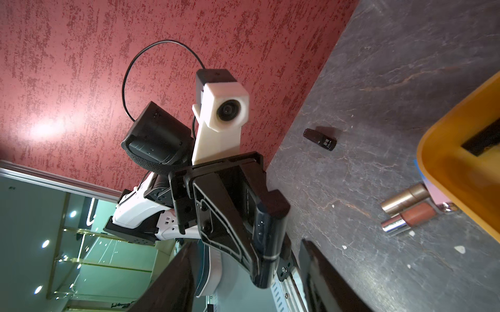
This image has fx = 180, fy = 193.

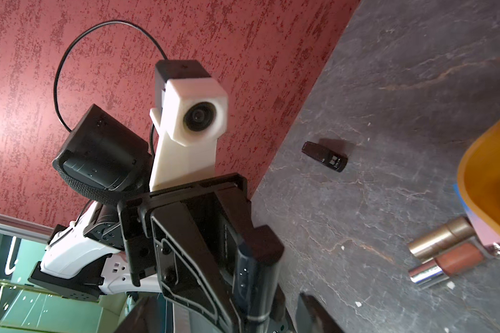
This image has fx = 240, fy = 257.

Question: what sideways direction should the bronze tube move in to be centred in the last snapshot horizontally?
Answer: left

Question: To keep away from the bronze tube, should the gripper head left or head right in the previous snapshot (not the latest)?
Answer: left

